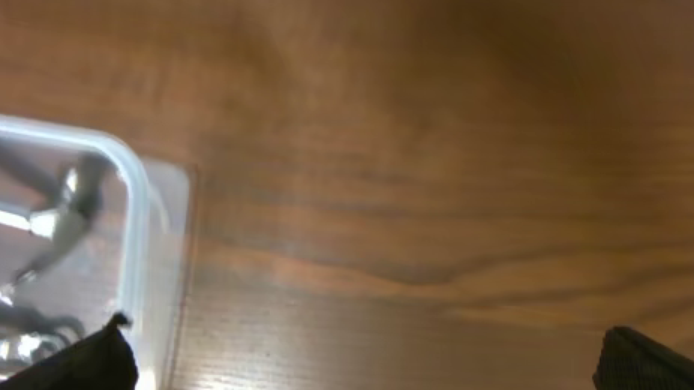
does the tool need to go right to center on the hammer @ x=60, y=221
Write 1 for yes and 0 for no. 0
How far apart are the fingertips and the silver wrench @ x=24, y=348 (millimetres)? 241
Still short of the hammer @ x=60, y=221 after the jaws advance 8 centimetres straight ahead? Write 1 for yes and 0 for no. 1
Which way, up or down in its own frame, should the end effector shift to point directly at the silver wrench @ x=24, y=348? down
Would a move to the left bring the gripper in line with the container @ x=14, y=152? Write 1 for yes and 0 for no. 1
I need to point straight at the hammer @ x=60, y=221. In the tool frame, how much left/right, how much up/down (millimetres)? left: 155, down: 46
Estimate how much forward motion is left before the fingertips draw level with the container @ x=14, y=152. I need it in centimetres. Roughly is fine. 16
